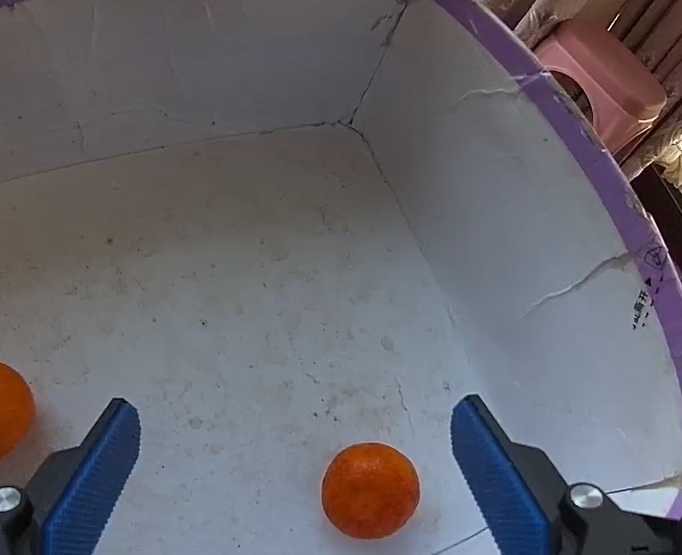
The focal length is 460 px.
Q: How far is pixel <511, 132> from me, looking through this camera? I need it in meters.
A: 0.181
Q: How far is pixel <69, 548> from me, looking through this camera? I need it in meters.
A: 0.064
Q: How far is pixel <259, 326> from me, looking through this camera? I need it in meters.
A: 0.202
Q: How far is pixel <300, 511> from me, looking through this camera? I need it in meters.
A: 0.172
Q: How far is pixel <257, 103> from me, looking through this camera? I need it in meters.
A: 0.232
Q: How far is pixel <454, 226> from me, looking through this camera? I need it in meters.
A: 0.225
